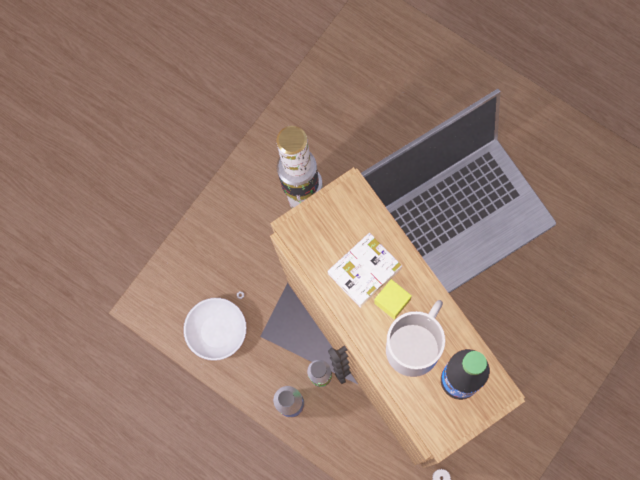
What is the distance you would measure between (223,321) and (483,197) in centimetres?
58.1

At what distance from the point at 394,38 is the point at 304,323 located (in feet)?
2.100

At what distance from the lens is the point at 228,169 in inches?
83.35

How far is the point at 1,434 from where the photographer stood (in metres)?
2.738

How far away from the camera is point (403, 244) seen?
5.320 ft

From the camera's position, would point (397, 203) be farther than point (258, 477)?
No

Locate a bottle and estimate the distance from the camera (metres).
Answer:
(289, 401), 1.874 metres

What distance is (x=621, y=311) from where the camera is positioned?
2010 mm

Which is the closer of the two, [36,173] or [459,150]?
[459,150]

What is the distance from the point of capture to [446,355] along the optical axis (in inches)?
62.08

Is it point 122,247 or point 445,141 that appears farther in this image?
point 122,247

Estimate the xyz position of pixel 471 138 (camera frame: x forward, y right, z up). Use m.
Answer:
(2.016, 0.300, 0.201)

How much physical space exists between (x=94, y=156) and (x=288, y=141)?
1.306m

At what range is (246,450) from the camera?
2698 millimetres

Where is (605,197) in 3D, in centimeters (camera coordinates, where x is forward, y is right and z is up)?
(206.6, 57.9, 8.6)

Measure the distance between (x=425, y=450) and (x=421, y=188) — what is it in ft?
2.212

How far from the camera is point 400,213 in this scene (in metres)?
2.064

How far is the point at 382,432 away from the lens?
1976 mm

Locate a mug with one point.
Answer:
[415, 342]
